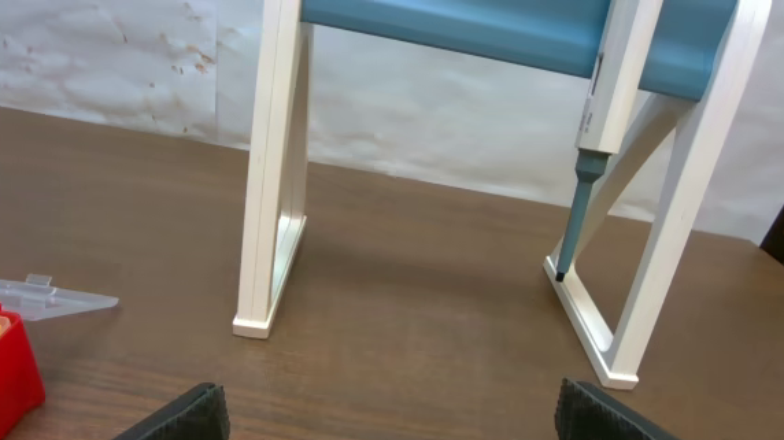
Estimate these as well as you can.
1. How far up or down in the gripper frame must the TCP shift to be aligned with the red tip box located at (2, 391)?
It's 3.8 inches down.
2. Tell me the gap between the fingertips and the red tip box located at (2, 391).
9.6 inches in a straight line.
